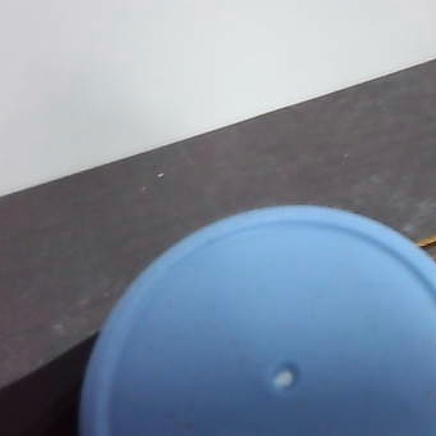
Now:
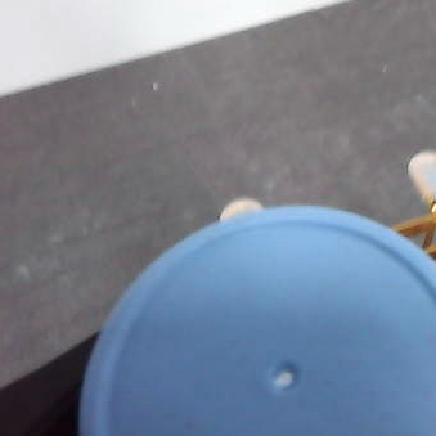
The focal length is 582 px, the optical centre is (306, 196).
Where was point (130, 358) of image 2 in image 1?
moved
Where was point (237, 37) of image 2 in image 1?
[226, 131]
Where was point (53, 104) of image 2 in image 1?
[77, 192]
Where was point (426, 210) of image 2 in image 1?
hidden
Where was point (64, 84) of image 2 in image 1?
[86, 175]
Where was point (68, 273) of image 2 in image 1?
[95, 328]
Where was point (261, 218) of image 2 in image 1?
moved
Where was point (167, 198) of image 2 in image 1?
hidden
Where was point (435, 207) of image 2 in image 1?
hidden
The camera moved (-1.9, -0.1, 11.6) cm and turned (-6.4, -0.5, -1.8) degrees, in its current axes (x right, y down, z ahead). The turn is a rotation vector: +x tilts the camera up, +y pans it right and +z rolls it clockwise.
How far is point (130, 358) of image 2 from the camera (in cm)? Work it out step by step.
In image 1: it moved, so can't triangulate
Depth ≈ 7.7 cm
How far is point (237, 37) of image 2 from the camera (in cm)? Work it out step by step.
In image 1: (226, 131)
Lens distortion: small
Without the rotation = (226, 131) rotated by (6.4, 0.5, 1.8) degrees = (233, 62)
Shift in y = 62 − 37 = 25 px
Pixels from centre = 62 − 196 = -134 px
Depth = (focal length × move down − pixels from centre × move ahead) ÷ shift = (582 × (-0.1) − (-134) × 11.6) ÷ 25 = (-58.2 − (-1554.4)) ÷ 25 = 1496.2 ÷ 25 = 59.8 cm
